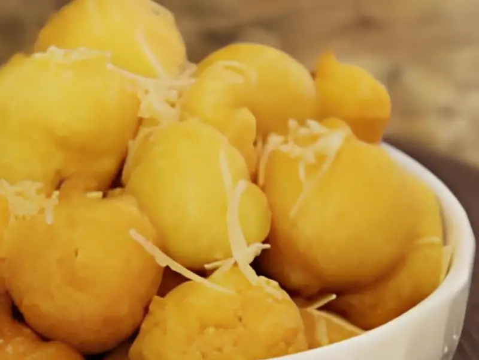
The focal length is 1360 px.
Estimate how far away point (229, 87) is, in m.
0.351
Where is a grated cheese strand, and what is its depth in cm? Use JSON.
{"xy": [172, 263], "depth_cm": 32.3}
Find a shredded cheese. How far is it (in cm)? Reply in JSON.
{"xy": [234, 222], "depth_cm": 32.5}
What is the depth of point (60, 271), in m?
0.313
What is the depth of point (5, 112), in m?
0.345
